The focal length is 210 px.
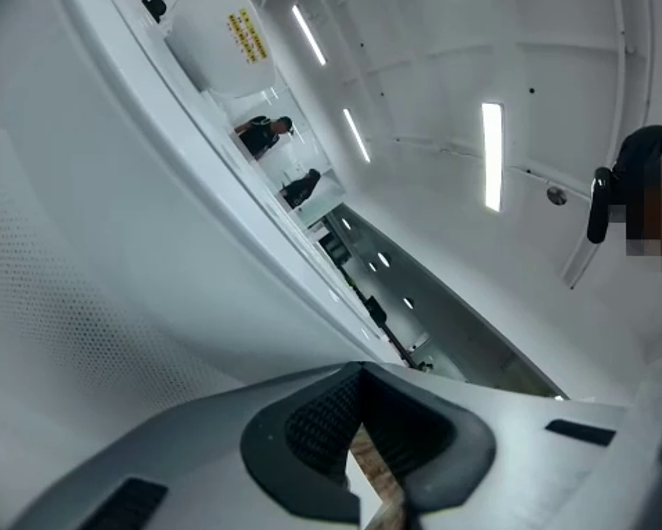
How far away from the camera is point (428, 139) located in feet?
11.153

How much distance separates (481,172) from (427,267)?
1.897 m

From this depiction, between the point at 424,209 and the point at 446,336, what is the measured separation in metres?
3.898

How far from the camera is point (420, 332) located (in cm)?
622.0

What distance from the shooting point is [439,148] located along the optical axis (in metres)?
3.185

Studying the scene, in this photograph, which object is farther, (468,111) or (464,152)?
(464,152)

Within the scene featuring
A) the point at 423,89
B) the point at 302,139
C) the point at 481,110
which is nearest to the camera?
the point at 481,110

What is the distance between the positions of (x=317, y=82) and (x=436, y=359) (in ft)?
28.458

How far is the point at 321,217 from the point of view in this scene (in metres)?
6.024

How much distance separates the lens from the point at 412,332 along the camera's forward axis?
245.17 inches

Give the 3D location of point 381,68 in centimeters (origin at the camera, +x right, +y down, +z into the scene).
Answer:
(85.2, -384.4, 306.1)

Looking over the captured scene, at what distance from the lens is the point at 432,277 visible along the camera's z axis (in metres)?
3.419

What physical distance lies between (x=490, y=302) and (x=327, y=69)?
238.88 inches

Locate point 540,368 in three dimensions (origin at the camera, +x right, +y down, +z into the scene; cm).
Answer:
(270.9, 142.4, 177.8)

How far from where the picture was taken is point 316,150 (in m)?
4.967

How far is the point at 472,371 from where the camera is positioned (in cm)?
528.2

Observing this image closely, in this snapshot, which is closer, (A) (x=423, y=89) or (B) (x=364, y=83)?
(A) (x=423, y=89)
